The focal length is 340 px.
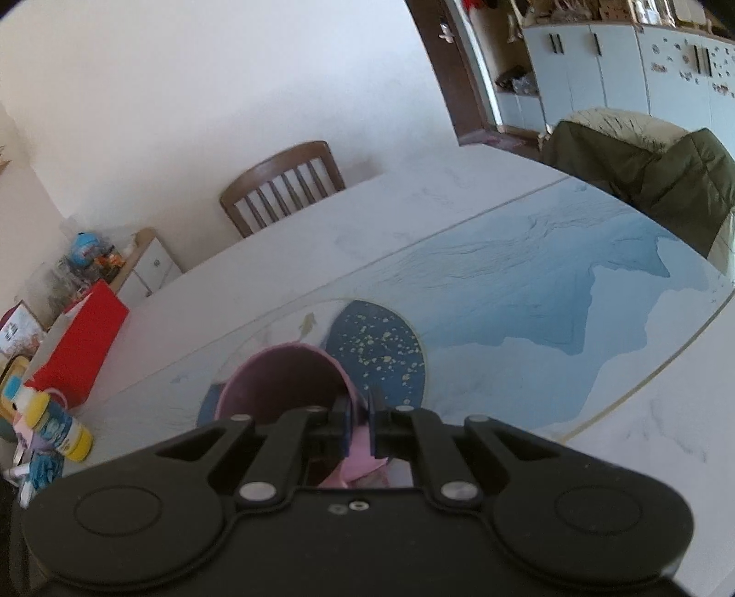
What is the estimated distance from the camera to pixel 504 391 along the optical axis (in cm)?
22.2

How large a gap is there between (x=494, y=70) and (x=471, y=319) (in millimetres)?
3073

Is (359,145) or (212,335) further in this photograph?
(359,145)

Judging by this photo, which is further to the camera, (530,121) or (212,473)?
(530,121)

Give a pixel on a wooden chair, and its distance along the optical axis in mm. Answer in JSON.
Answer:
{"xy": [280, 188], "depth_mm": 1209}

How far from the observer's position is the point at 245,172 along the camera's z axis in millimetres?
1105

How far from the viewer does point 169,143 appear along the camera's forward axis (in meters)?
1.006

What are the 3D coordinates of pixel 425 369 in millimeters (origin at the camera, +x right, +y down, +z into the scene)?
(51, 44, 265)

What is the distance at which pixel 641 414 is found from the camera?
0.160 meters

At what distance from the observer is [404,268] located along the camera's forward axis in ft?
1.219

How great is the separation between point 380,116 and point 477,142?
74.33 inches

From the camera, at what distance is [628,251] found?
0.255 m

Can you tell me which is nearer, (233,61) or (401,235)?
(401,235)

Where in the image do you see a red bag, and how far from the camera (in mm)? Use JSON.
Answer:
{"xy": [78, 340], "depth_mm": 493}

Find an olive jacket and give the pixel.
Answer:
(643,170)

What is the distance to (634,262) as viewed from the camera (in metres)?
0.243

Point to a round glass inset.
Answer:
(380, 352)

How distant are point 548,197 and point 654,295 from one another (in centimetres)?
20.7

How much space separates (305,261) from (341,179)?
83.8 cm

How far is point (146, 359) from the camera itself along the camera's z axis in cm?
46.9

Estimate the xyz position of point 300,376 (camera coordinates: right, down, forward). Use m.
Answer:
(-0.028, 0.029, 0.157)
